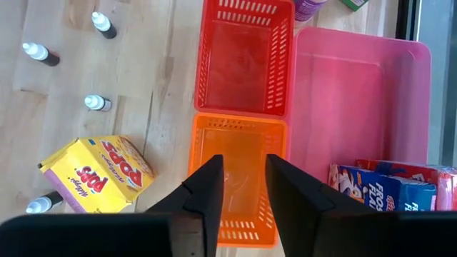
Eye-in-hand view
How far in front of the tool tip does the pink tray at pixel (x=357, y=107) sit along the gripper's pointing direction, ignoring sideways offset? Reply in plain English.
Answer: The approach depth from the fingertips to the pink tray at pixel (x=357, y=107) is about 24.8 cm.
Does the end effector have to travel left to line up with the blue carton at pixel (x=389, y=187)?
Answer: No.
Which direction, left or right, aligns the end effector with the pink tray at pixel (x=357, y=107)? Reply in plain English.
Answer: The pink tray at pixel (x=357, y=107) is positioned to the gripper's right.
How much approach distance remains between the fingertips and the orange tray at pixel (x=235, y=178)? Reply in plain English.
Answer: Depth-wise, along the approach, the orange tray at pixel (x=235, y=178) lies in front of the fingers by 18.7 cm.
The blue carton at pixel (x=389, y=187): still ahead of the fingertips after they advance 24 cm in the direction they face?
Answer: No.
